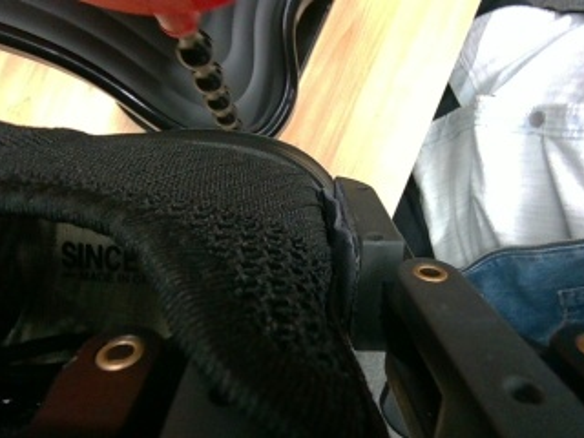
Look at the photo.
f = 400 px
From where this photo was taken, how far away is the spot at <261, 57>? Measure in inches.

It's about 12.8 in away.

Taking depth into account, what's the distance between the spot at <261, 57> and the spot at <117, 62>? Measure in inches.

It's about 4.5 in.

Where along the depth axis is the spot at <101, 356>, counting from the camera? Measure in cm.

Maybe 6.3 cm.

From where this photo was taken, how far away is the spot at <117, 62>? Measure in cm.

That's 31.0 cm.

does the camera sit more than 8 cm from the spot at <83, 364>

No.

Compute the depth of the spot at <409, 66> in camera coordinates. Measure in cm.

Maybe 43.5 cm.

